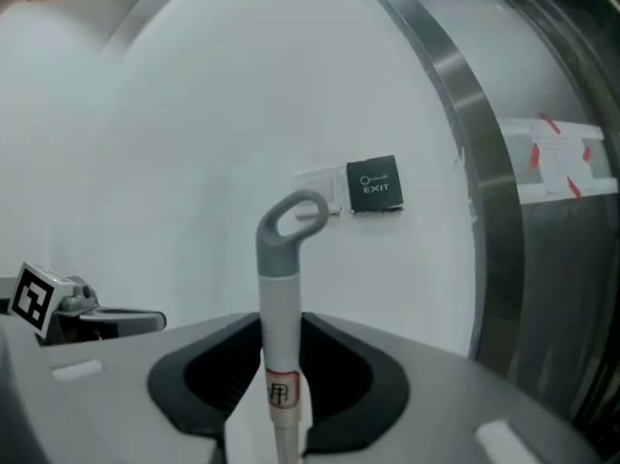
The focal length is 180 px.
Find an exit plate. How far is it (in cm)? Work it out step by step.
Location: (372, 187)
Opposite edges: (347, 189), (400, 181)
Apparent size = sqrt((400 - 347)**2 + (189 - 181)**2) = 54 px
True size ~ 8.9 cm
Distance = focal length * true size / apparent size = 180 * 8.9 / 54 = 29.7 cm
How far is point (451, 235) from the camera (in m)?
0.233
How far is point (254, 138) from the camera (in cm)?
40.6
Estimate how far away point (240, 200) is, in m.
0.409
